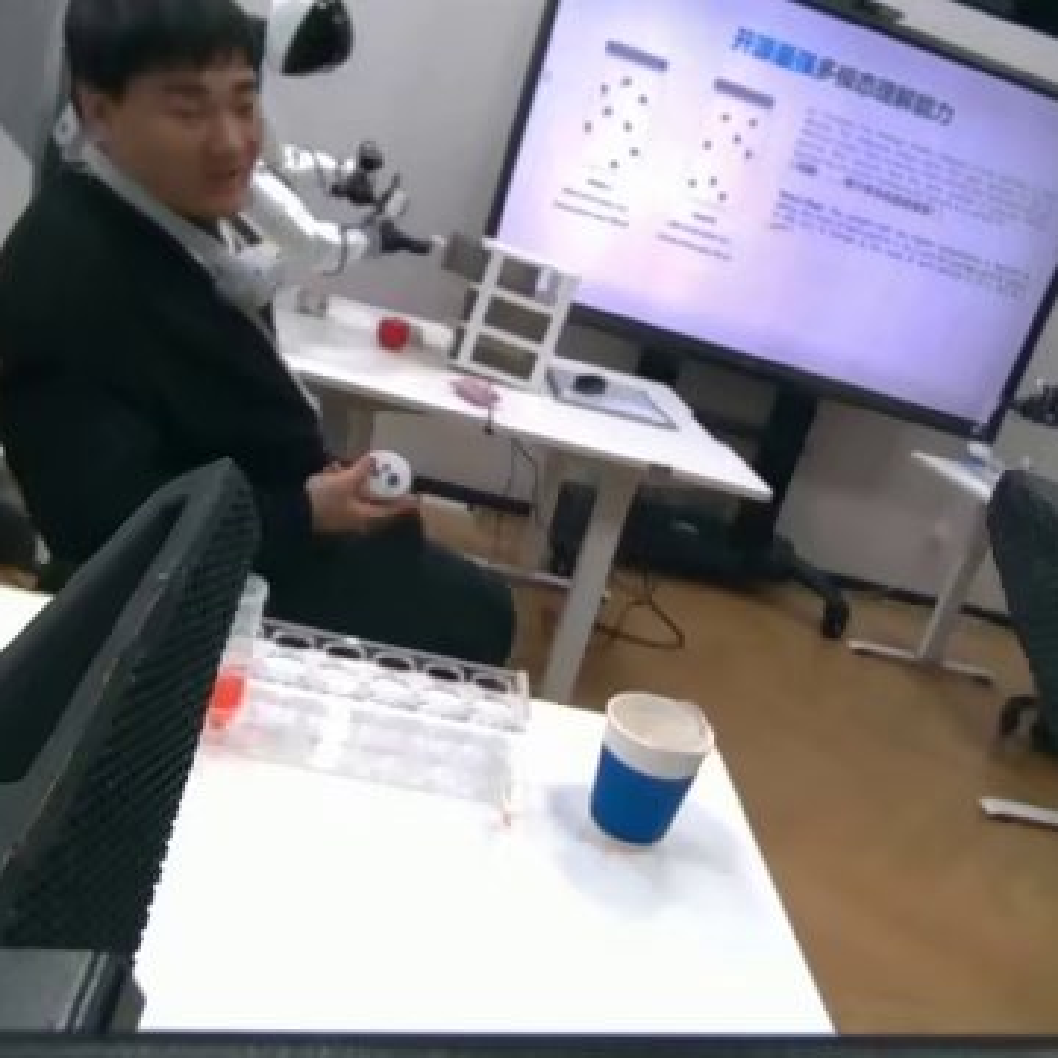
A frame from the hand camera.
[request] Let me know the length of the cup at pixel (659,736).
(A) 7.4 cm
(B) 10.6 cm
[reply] B
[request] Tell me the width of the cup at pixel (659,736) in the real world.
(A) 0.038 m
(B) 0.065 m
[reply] B
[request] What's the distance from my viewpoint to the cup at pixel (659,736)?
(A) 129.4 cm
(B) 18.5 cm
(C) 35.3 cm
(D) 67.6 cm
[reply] D
